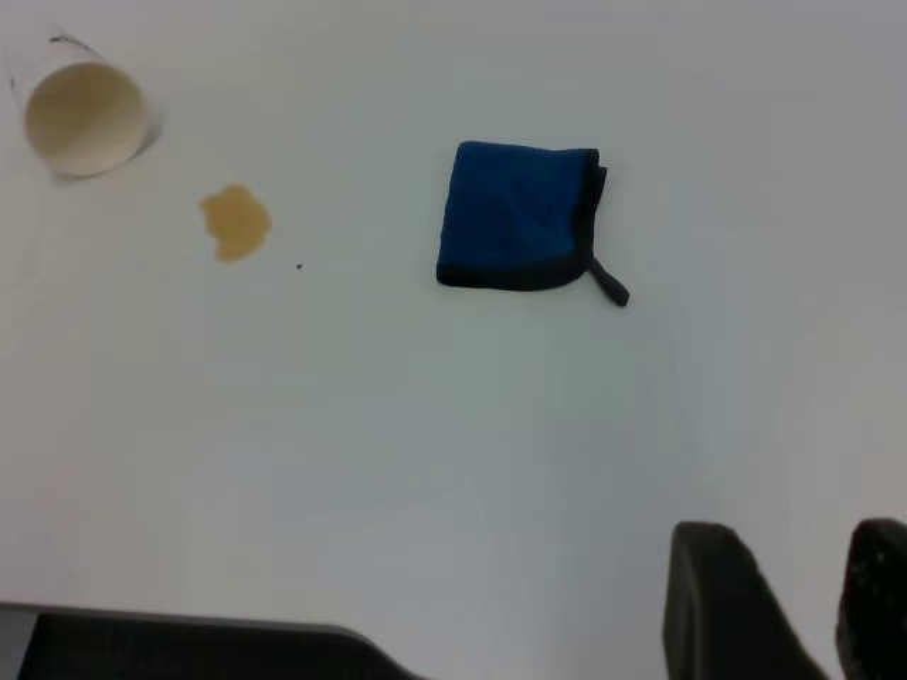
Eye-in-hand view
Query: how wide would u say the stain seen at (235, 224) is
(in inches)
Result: The physical width of the stain seen at (235, 224) comes out to 1.8 inches.
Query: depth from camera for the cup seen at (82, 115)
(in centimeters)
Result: The cup seen at (82, 115) is at a depth of 62.9 centimeters.
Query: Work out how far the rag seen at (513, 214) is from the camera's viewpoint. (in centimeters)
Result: The rag seen at (513, 214) sits 59.6 centimeters from the camera.
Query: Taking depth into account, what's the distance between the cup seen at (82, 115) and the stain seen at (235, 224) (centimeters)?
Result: As the crow flies, the cup seen at (82, 115) to the stain seen at (235, 224) is 13.9 centimeters.
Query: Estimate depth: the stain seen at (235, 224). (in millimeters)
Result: Seen from the camera, the stain seen at (235, 224) lies at a depth of 616 millimeters.
